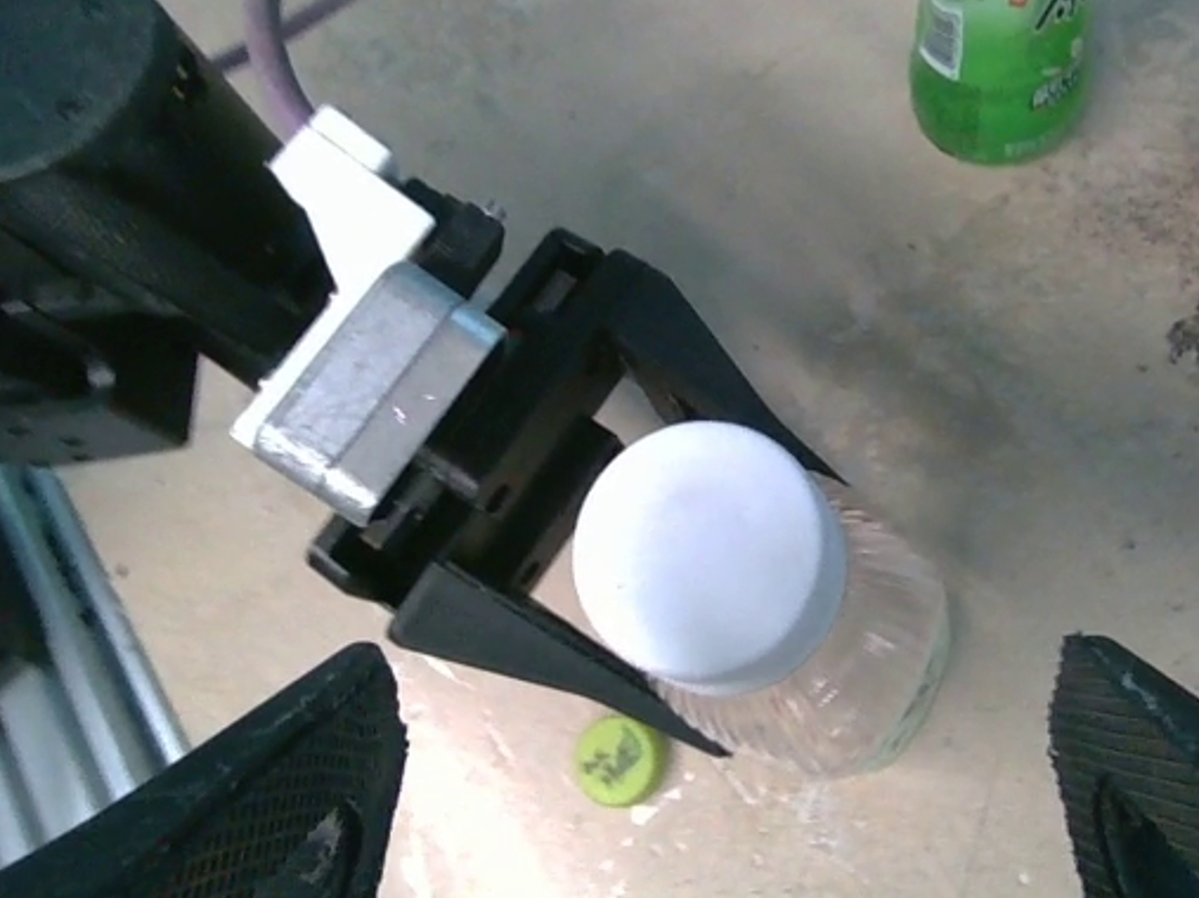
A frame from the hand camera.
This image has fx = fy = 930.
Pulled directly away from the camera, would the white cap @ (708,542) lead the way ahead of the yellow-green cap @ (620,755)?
No
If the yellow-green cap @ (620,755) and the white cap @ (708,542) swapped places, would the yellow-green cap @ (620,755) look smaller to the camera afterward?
No
